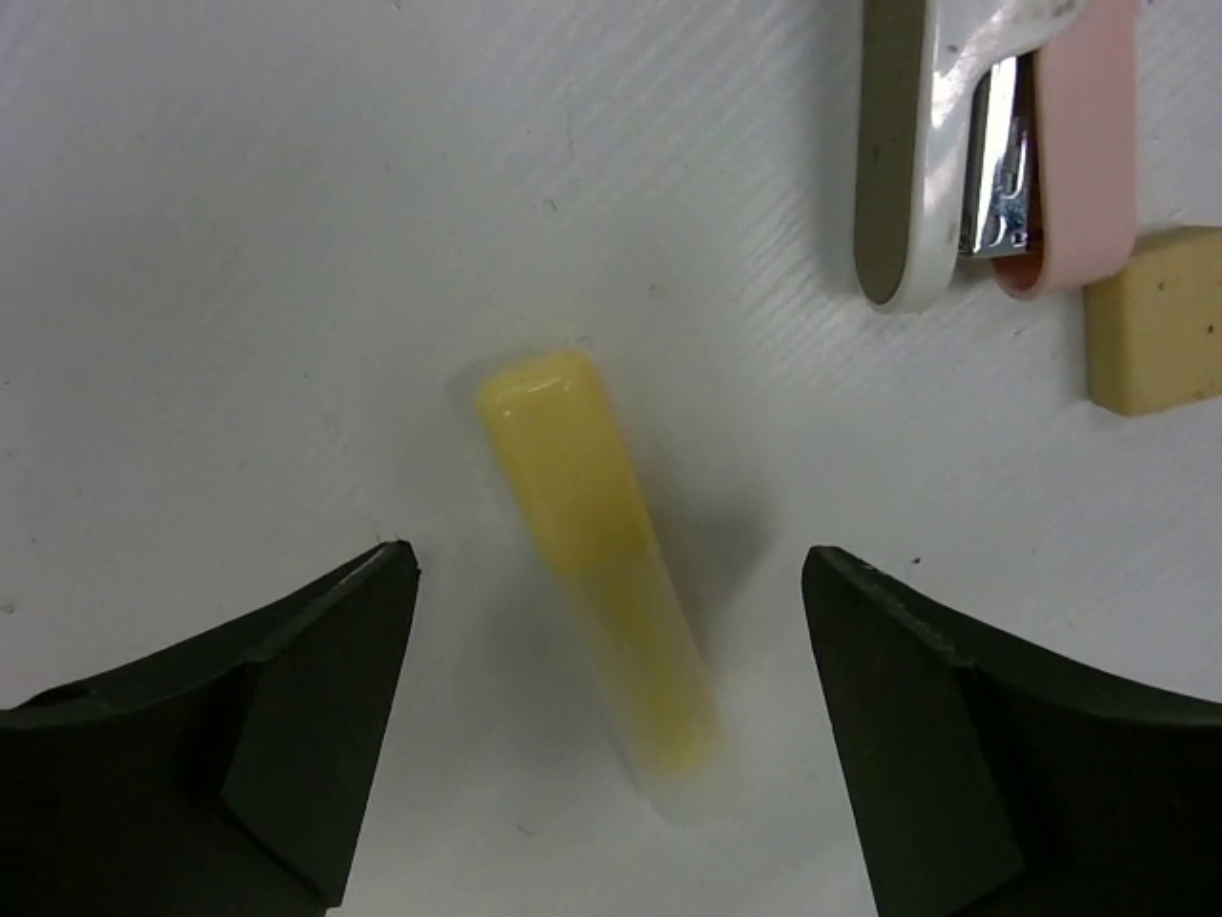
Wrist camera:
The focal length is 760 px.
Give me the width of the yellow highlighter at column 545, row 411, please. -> 0.8 inches.
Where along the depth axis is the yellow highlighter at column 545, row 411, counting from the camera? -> 5.4 inches.
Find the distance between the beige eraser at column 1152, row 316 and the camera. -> 5.5 inches.
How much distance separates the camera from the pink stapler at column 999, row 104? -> 4.5 inches.
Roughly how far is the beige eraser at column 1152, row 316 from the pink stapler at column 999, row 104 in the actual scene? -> 2.2 inches.
